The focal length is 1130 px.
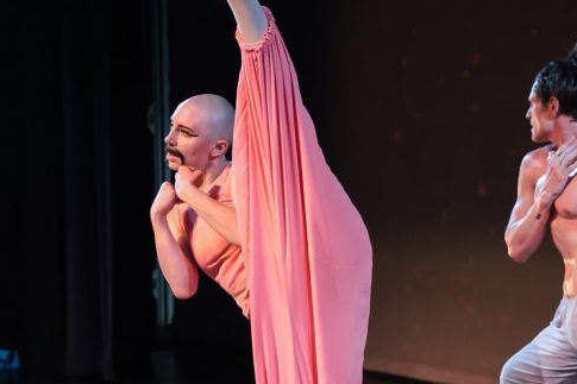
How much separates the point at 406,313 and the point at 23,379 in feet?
8.02

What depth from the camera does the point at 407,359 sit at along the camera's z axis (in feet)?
23.3

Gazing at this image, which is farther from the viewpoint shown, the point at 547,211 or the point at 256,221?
the point at 547,211

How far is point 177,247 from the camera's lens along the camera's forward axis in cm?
283

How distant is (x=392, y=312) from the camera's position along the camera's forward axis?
7.25 meters

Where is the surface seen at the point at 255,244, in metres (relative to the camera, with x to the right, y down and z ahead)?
(-0.08, 0.12, 2.59)

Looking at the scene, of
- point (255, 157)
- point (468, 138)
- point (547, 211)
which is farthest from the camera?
point (468, 138)

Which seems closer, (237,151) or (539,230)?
(237,151)

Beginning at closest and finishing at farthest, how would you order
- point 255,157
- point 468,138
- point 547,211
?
point 255,157 → point 547,211 → point 468,138

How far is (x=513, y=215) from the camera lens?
3320 mm

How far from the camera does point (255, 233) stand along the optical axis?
2590 mm

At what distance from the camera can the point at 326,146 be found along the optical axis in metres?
7.79

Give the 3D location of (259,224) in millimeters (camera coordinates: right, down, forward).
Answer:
(-65, 74, 2594)

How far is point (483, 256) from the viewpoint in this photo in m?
6.56

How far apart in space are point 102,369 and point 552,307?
2740 mm

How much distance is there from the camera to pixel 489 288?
652cm

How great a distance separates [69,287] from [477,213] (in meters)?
2.59

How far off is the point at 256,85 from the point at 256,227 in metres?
0.32

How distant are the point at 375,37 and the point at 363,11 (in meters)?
0.22

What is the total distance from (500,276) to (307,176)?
407cm

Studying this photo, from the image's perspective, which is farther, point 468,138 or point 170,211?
point 468,138

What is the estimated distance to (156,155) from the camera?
9.14m

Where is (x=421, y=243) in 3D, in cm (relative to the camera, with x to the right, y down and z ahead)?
(83, 32, 701)
